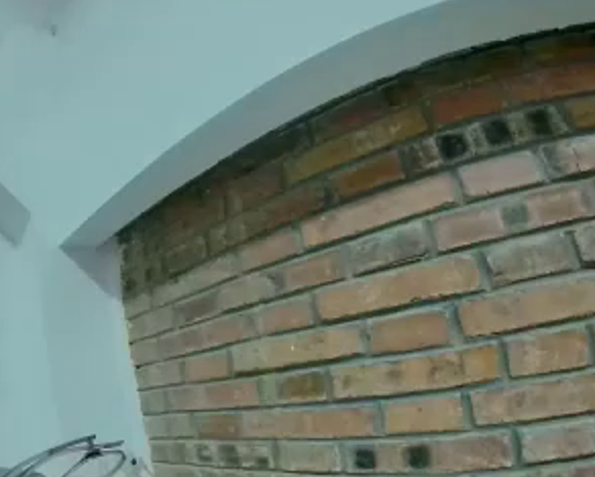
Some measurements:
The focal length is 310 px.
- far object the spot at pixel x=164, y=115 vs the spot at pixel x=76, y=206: spot at pixel x=76, y=206
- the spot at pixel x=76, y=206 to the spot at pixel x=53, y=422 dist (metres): 0.477
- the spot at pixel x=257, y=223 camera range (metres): 0.561
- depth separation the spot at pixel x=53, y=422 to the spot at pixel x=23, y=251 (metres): 0.156
